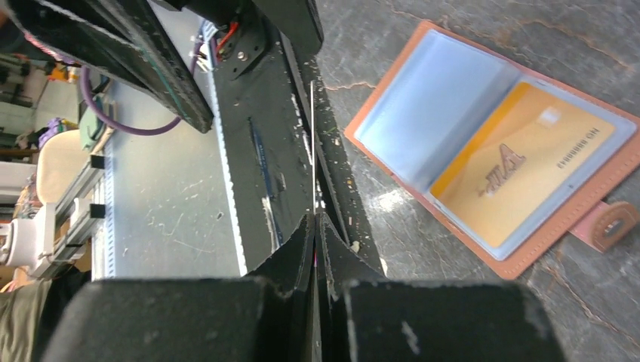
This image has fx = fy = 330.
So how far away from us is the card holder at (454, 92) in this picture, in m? Approx. 0.212 m.
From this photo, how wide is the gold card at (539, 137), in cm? Approx. 5.4 cm.
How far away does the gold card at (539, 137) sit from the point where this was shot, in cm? Approx. 18.0 cm.
